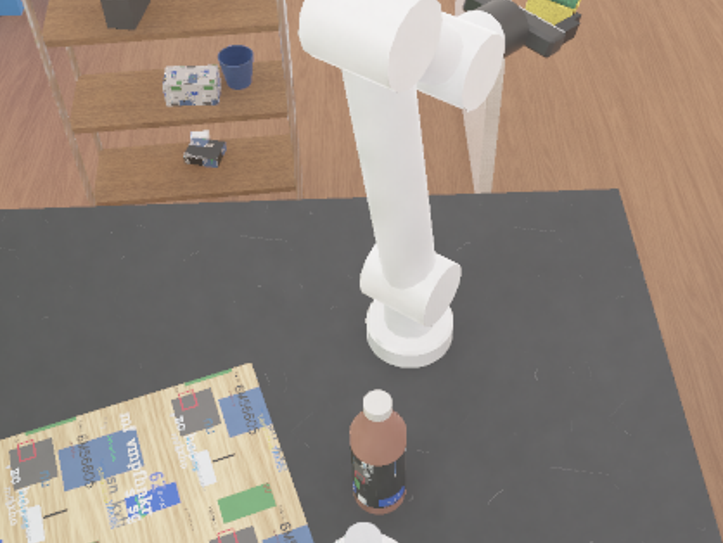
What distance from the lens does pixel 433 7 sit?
0.816 metres

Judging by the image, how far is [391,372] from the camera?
4.077 ft

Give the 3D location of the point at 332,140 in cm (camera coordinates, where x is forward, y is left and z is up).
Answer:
(294.0, 8.8, 40.2)

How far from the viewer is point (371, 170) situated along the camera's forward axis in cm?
96.8

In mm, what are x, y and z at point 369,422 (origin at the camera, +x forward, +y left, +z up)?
(1004, -8, -156)

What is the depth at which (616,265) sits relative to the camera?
53.14 inches

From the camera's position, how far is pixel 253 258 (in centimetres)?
137.5

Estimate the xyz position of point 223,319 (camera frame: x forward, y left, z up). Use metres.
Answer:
(1.306, 0.185, -0.064)

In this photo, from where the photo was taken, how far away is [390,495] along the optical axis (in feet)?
3.568

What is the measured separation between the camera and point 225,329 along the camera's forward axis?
129.4 centimetres

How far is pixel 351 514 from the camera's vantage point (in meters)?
1.118

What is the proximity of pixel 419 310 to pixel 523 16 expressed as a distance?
1.190ft

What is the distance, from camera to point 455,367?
124.5 cm
